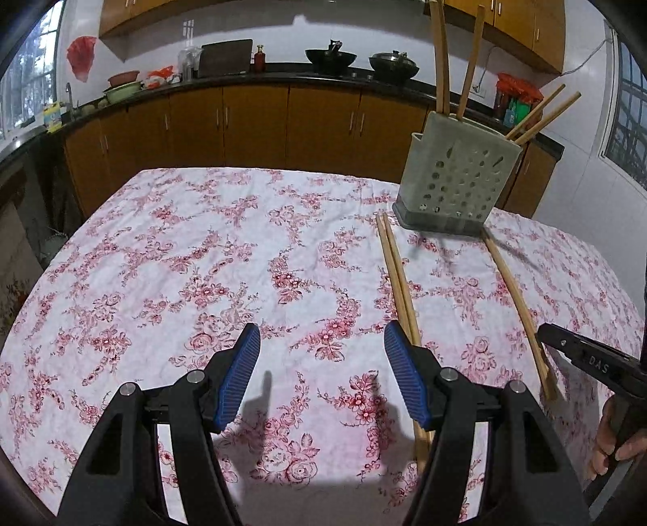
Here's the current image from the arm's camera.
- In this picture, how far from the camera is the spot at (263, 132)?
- Approximately 126.1 cm
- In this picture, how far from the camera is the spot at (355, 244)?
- Approximately 25.8 cm
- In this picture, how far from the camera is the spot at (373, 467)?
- Approximately 10.9 cm
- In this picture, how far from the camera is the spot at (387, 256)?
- Approximately 24.8 cm
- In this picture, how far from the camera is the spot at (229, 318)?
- Approximately 17.7 cm
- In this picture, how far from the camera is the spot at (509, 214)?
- Approximately 38.5 cm
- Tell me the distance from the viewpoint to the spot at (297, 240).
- Approximately 25.3 cm
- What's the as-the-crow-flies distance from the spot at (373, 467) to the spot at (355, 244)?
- Approximately 20.4 cm
